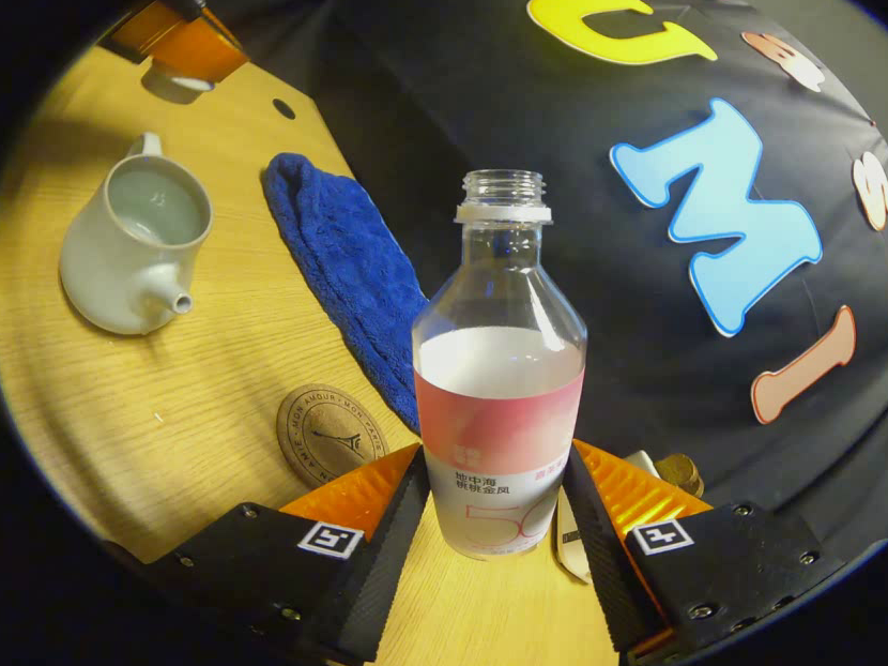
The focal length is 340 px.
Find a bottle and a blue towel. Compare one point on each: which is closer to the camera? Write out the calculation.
Bottle: pixel (498, 331), depth: about 9.4 cm
Blue towel: pixel (336, 235), depth: about 30.7 cm
Compare the depths: 9.4 < 30.7
Closer to the camera: bottle
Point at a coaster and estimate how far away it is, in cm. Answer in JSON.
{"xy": [332, 441], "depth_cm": 17.5}
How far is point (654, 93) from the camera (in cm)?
42.5
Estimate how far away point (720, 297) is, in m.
0.435
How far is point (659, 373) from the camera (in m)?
0.458
